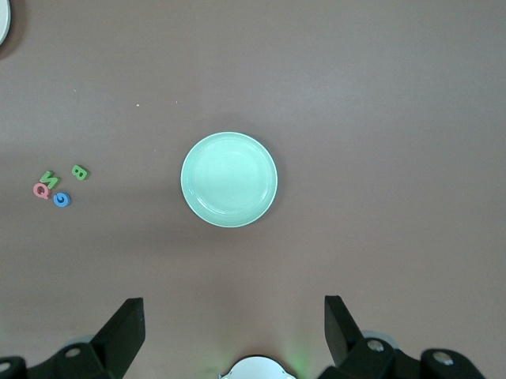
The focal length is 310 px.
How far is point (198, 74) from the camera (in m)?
0.612
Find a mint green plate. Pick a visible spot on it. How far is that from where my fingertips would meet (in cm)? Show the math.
Where the fingertips would meet: at (234, 302), depth ≈ 16.4 cm
Mint green plate: at (229, 175), depth ≈ 64.7 cm
Forward = object depth − fingertip depth = 64.7 − 16.4 = 48.3 cm
Right of the fingertips ≈ -4.2 cm
Down from the fingertips ≈ -9.2 cm
Distance = √(forward² + right² + down²) = √(48.3² + (-4.2)² + (-9.2)²) = 49.3 cm
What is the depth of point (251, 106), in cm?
62.1
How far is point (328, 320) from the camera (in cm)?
14.4
